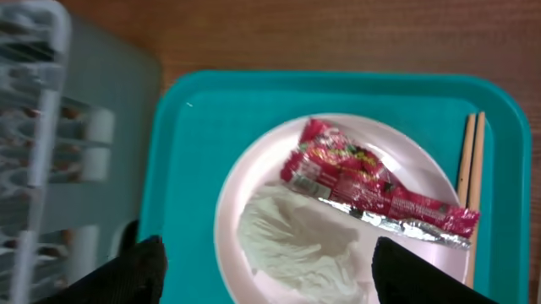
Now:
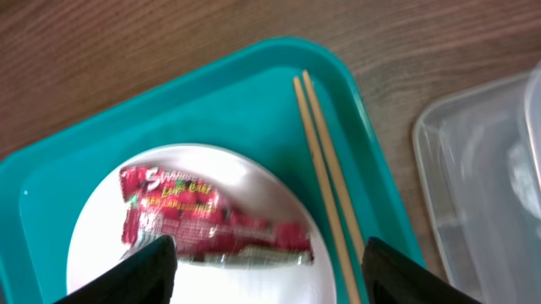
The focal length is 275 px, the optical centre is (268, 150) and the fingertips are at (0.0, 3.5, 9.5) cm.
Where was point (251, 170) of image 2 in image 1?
[415, 161]
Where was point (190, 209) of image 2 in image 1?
[354, 172]
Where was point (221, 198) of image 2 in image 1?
[385, 172]
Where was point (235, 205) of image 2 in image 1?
[395, 183]
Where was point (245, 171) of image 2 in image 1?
[409, 160]
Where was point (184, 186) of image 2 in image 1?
[352, 152]
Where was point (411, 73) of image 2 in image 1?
out of view
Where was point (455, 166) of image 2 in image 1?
out of view
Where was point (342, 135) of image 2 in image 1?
[492, 176]
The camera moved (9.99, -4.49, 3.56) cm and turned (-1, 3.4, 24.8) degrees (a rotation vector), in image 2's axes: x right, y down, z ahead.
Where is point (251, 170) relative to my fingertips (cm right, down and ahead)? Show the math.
Match in image 1: (415, 161)
Lens distortion: small
Corrected for the turn = (415, 161) rotated by (1, -3.4, -24.8) degrees = (386, 99)
Disparity in x = 386 - 251 = 135 px
Pixels from centre = 386 - 268 = 118 px
Depth = (focal length * move right - pixels from centre * move ahead) / disparity = (275 * 9.99 - 118 * 3.56) / 135 = (2747.25 - 420.08) / 135 = 2327.17 / 135 = 17.2 cm
Right of the camera = (x - centre x) * depth / focal length = (251 - 268) * 17.2 / 275 = -1.1 cm
Down from the camera = (y - centre y) * depth / focal length = (170 - 150) * 17.2 / 275 = 1.3 cm
From the fingertips = (right, down, depth) - fingertips = (-1.1, 1.3, 17.2) - (0.0, 3.5, 9.5) = (-1.1, -2.2, 7.7) cm
If I closed now, would that point be between the fingertips? no
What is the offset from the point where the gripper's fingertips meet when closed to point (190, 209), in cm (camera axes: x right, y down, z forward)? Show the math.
Match in image 1: (354, 172)
Lens distortion: small
Corrected for the turn = (354, 172) rotated by (1, -3.4, -24.8) degrees = (337, 133)
Disparity in x = 337 - 190 = 147 px
Pixels from centre = 337 - 268 = 69 px
Depth = (focal length * move right - pixels from centre * move ahead) / disparity = (275 * 9.99 - 69 * 3.56) / 147 = (2747.25 - 245.64) / 147 = 2501.61 / 147 = 17.0 cm
Right of the camera = (x - centre x) * depth / focal length = (190 - 268) * 17.0 / 275 = -4.8 cm
Down from the camera = (y - centre y) * depth / focal length = (209 - 150) * 17.0 / 275 = 3.6 cm
From the fingertips = (right, down, depth) - fingertips = (-4.8, 3.6, 17.0) - (0.0, 3.5, 9.5) = (-4.8, 0.1, 7.5) cm
If I closed now, would that point be between the fingertips? no
